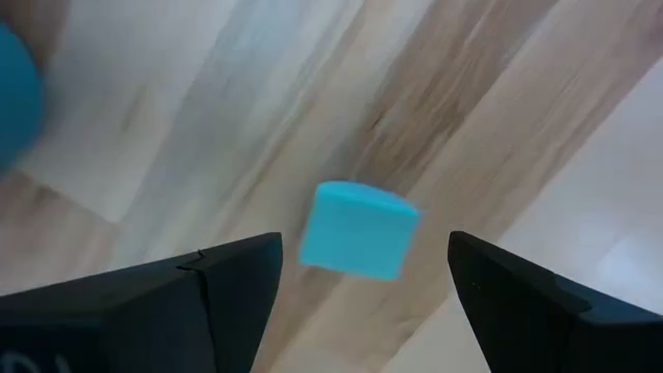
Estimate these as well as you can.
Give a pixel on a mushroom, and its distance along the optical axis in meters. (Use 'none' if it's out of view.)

none

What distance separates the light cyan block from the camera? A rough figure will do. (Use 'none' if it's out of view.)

Estimated at 0.12 metres.

